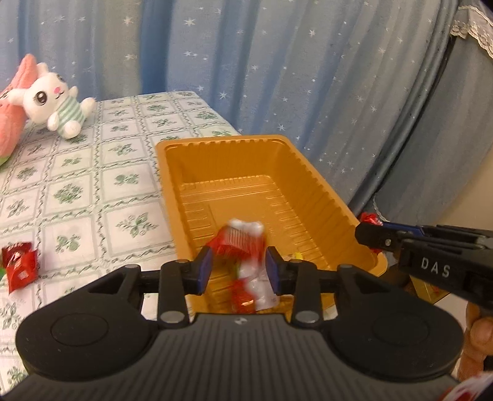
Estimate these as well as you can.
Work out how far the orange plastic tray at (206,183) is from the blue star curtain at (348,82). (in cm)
82.9
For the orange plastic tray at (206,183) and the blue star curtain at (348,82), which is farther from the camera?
blue star curtain
